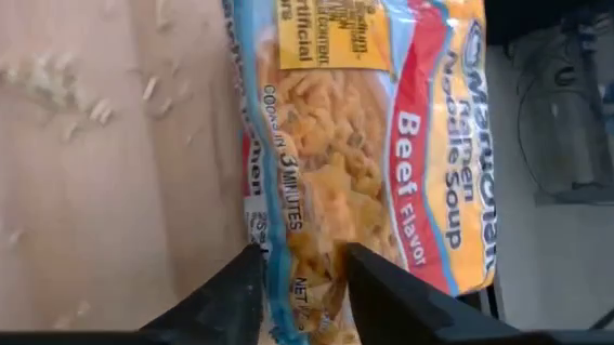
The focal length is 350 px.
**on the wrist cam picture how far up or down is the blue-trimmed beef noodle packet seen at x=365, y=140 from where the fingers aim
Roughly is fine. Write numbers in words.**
up thirty-five millimetres

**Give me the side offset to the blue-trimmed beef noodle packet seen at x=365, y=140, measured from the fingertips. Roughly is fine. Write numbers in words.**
right sixteen millimetres

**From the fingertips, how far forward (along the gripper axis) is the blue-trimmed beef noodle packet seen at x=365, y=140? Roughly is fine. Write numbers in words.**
seven millimetres

